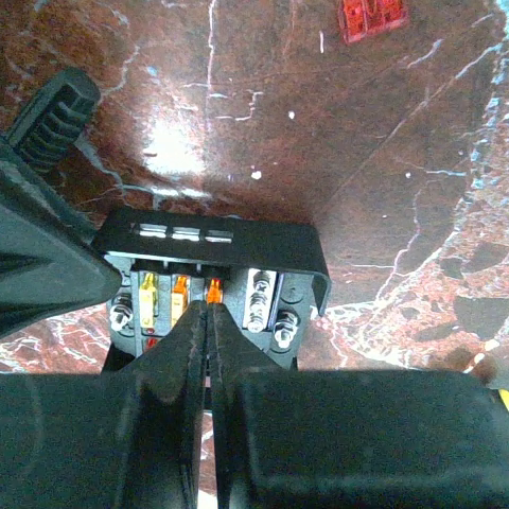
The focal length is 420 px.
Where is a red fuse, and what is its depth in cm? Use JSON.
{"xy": [364, 18], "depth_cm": 12.1}
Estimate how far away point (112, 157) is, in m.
0.157
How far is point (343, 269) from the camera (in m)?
0.177
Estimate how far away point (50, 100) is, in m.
0.129
